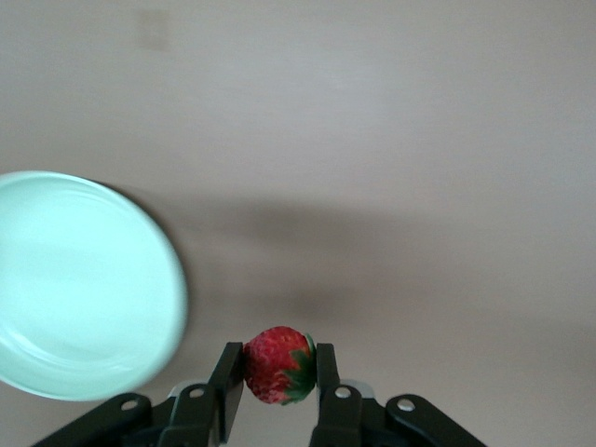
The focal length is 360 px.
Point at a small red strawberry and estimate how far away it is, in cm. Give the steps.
Pixel: (280, 362)
Edges: (278, 327), (281, 403)
Apparent size = sqrt((281 - 278)^2 + (403 - 327)^2) = 76 px
Physical size ≈ 3.1 cm
Distance from the camera = focal length * physical size / apparent size = 360 * 3.1 / 76 = 14.7 cm
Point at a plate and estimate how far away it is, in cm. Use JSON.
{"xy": [94, 286], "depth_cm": 31.5}
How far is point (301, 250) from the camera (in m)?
0.31
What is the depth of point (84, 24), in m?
0.28
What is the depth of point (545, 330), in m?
0.32
